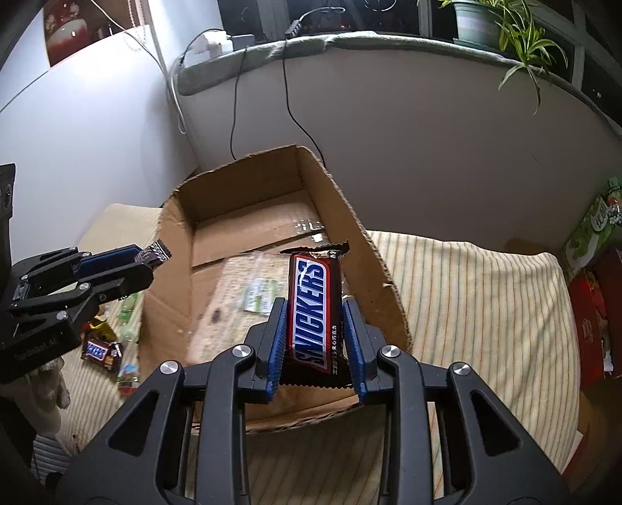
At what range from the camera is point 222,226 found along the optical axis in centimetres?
27.4

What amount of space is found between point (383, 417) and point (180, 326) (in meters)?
0.181

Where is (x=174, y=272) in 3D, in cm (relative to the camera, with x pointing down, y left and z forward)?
(2.7, 13.5, 20.5)

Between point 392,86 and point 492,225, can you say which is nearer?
point 392,86

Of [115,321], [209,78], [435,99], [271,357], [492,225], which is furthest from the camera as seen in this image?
[492,225]

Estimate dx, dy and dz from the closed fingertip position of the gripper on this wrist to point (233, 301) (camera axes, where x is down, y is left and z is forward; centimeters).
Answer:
(0.5, 6.0, 3.8)

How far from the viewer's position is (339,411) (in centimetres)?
9.1

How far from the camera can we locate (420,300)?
18.6cm

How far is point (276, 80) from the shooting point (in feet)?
1.336

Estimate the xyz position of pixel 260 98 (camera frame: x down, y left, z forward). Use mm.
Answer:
(-324, 115, 447)

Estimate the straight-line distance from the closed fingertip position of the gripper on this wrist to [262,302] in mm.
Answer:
49

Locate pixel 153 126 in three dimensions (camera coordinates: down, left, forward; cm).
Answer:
(-32.0, 42.9, 47.9)

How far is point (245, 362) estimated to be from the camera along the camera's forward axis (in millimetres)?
72

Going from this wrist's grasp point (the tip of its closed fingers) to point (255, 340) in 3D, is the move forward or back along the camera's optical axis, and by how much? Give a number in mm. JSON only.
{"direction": "back", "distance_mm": 44}

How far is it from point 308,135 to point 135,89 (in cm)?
47.9

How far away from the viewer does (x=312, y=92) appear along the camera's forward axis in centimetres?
41.2

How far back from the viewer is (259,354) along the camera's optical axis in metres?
0.077

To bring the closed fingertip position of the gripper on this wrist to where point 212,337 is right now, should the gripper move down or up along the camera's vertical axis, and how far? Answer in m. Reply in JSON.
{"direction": "down", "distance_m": 0.028}

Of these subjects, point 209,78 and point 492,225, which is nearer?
point 209,78

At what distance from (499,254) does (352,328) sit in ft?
0.688

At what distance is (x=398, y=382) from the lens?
0.204 ft

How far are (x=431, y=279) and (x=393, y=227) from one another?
0.448 meters

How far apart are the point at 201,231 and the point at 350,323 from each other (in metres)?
0.239

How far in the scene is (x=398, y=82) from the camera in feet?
1.128

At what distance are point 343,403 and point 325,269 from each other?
0.101m

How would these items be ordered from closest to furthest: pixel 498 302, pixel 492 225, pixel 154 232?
pixel 498 302 → pixel 154 232 → pixel 492 225

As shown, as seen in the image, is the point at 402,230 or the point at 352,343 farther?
the point at 402,230
